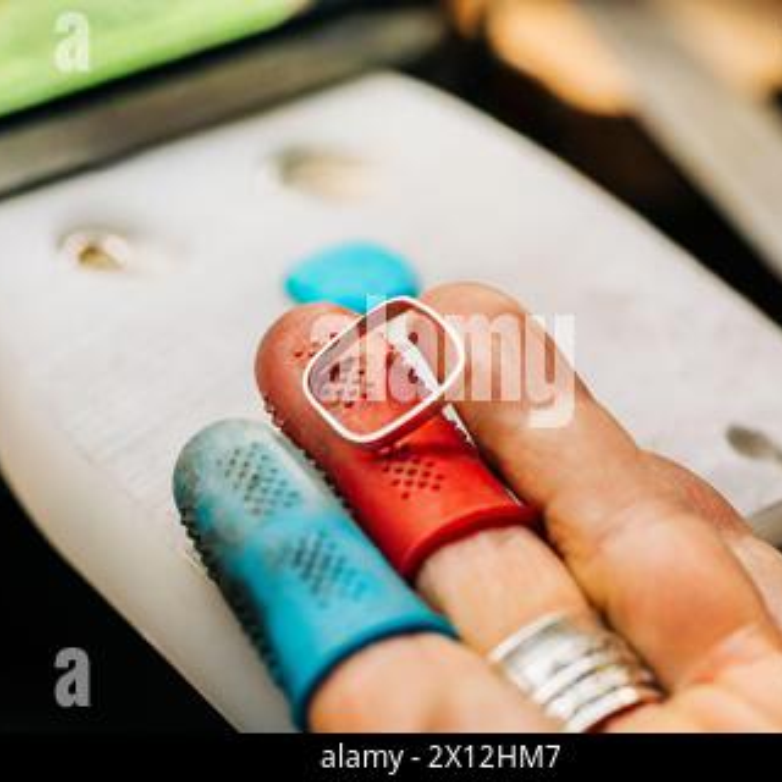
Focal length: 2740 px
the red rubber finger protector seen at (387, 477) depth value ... 34.1 cm
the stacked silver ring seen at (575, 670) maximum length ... 2.0 cm
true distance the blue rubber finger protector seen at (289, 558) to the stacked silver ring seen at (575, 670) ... 3.7 cm
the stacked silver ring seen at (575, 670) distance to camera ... 32.5 cm
